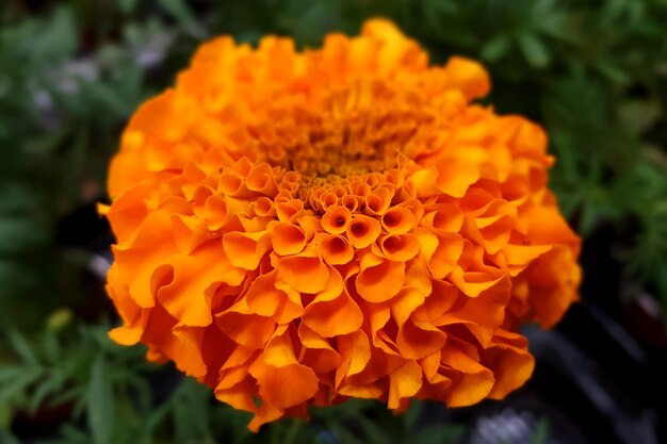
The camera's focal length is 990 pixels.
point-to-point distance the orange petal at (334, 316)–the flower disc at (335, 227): 16 mm.
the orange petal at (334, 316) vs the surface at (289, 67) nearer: The orange petal at (334, 316).
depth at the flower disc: 167 mm.
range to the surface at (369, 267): 163 mm.
